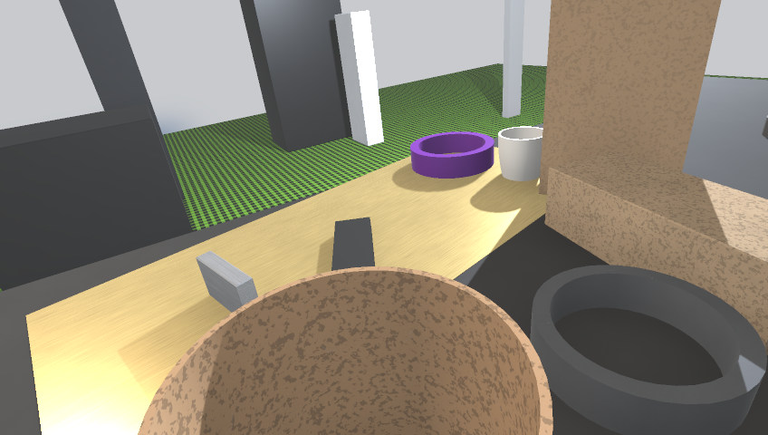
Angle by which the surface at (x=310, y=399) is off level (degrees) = 87
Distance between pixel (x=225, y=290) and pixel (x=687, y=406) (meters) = 0.240
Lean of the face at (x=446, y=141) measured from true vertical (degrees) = 0
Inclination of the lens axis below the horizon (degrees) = 27
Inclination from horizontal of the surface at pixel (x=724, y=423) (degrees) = 90
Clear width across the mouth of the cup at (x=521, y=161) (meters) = 0.043
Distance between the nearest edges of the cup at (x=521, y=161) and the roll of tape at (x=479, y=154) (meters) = 0.014
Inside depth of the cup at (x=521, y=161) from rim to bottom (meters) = 0.040
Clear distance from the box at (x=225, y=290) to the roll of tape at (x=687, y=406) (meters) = 0.160
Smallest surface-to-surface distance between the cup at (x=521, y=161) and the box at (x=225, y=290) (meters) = 0.272
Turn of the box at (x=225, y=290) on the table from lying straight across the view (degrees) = 44
